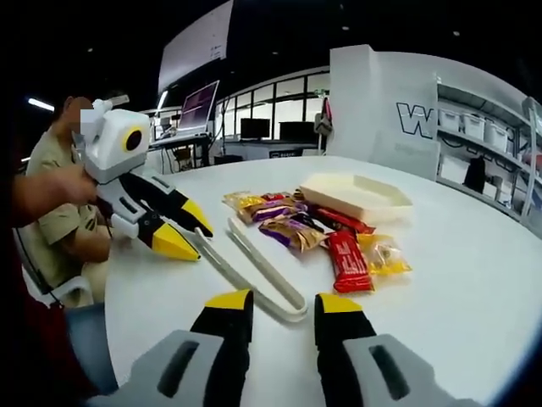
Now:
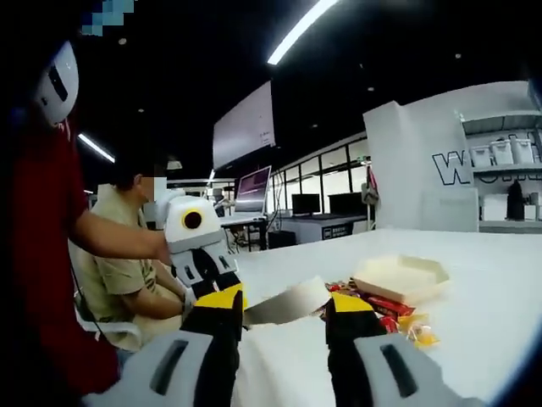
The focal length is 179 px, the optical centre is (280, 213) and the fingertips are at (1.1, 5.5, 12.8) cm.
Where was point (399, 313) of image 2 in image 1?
[357, 230]
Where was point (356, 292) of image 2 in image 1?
[303, 204]
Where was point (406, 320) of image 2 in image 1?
[367, 239]
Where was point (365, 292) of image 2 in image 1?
[314, 204]
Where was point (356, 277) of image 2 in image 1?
[304, 186]
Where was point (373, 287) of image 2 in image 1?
[325, 197]
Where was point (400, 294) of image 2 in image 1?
[359, 207]
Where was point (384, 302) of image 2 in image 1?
[338, 216]
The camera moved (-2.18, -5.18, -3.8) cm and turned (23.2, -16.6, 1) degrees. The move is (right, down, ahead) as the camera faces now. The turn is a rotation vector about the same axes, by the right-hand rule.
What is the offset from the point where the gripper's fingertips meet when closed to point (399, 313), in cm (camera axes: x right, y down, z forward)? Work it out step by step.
Match in image 1: (357, 230)
Lens distortion: too large to triangulate
Depth ≈ 18.4 cm
Right of the camera ≈ 16.9 cm
Down from the camera ≈ 14.3 cm
Offset = (right, down, depth) - fingertips = (16.9, 14.3, 18.4) - (1.1, 5.5, 12.8) = (15.8, 8.8, 5.6) cm
Is that point where the fingertips would close? no
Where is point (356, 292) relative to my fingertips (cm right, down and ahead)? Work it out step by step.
Match in image 1: (303, 204)
Lens distortion: too large to triangulate
Depth ≈ 28.5 cm
Right of the camera ≈ 13.8 cm
Down from the camera ≈ 14.7 cm
Offset = (right, down, depth) - fingertips = (13.8, 14.7, 28.5) - (1.1, 5.5, 12.8) = (12.7, 9.2, 15.7) cm
Is that point where the fingertips would close? no
